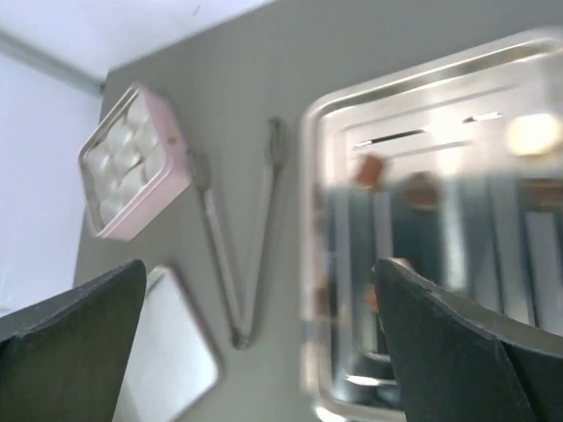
Do you have the tray in sight? (yes/no)
yes
